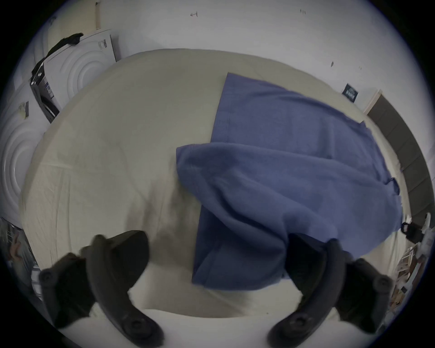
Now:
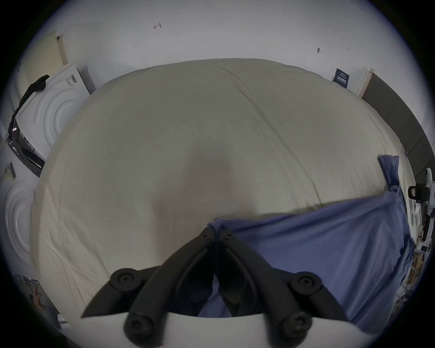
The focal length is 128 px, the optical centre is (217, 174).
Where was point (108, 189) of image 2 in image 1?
[147, 102]
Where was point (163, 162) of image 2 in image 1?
[205, 91]
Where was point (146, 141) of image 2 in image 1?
[188, 81]
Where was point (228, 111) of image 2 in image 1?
[253, 79]
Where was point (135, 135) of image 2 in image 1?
[177, 78]
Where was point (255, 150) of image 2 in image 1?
[273, 100]
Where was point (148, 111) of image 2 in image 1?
[187, 68]
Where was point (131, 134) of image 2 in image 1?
[173, 77]
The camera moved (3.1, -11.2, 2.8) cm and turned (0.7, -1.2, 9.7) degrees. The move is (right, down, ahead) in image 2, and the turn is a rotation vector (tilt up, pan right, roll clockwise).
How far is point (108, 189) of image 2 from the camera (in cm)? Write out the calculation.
Same point in image 1: (147, 102)
Lens distortion: too large to triangulate
Depth by eye ≈ 13.7 cm
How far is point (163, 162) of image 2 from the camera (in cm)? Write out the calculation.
Same point in image 1: (205, 91)
Lens distortion: too large to triangulate
Depth by eye ≈ 15.4 cm
